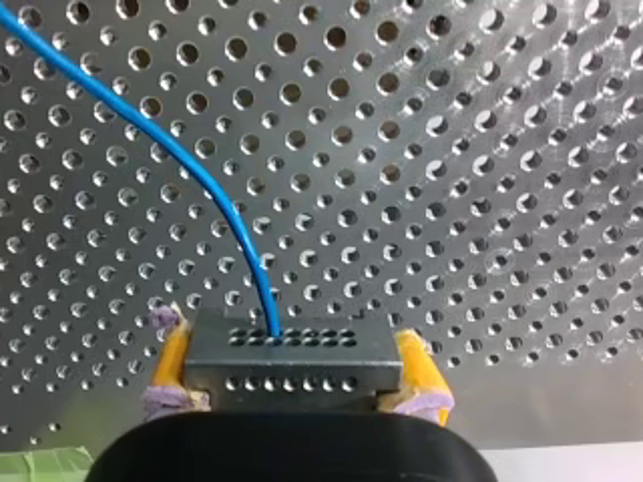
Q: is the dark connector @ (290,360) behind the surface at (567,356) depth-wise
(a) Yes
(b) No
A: (b)
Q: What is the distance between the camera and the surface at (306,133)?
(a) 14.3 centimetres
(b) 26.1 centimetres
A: (b)
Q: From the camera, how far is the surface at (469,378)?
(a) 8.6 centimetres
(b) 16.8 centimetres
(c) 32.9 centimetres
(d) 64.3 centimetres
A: (c)
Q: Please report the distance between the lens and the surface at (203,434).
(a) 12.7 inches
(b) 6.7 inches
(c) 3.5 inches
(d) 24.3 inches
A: (c)
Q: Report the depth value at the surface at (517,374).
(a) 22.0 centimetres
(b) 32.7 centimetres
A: (b)
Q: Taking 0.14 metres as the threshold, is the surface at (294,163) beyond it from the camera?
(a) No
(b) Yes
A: (b)
